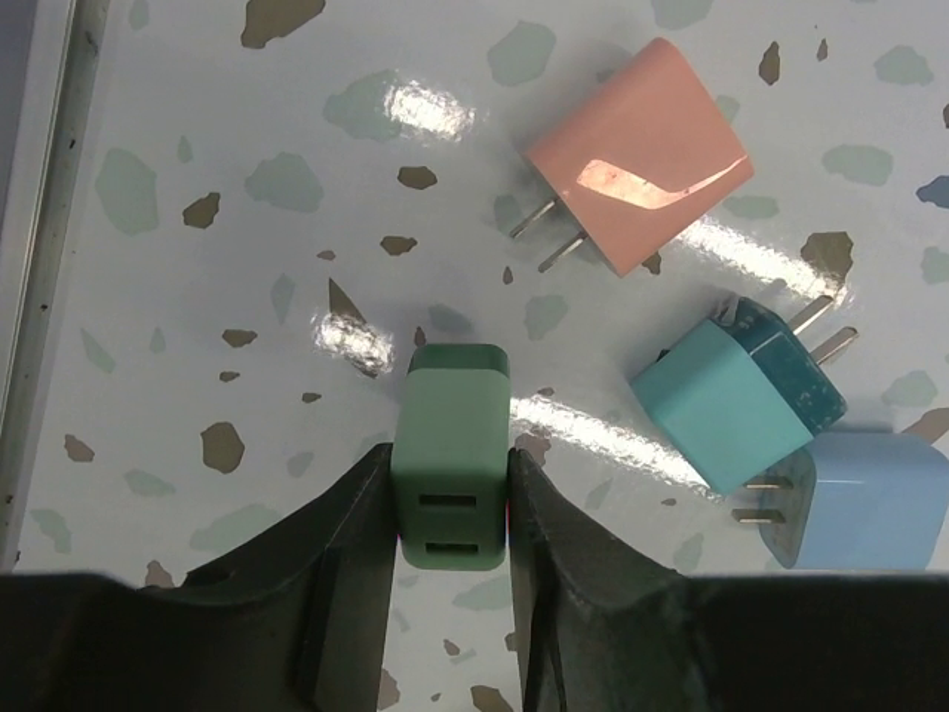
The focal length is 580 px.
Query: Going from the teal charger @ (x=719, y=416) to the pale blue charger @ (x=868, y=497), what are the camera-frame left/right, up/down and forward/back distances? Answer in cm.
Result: 4.7 to the right; 2.5 down; 0.7 forward
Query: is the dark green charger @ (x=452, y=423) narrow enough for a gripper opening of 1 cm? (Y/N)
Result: N
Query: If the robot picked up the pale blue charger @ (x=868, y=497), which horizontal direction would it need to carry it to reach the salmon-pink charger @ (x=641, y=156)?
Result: left
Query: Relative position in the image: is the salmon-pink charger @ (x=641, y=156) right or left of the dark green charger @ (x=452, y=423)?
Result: right
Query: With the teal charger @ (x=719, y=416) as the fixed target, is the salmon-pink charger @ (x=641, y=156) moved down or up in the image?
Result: down
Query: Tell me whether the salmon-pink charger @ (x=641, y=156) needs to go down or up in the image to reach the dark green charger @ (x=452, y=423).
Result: down
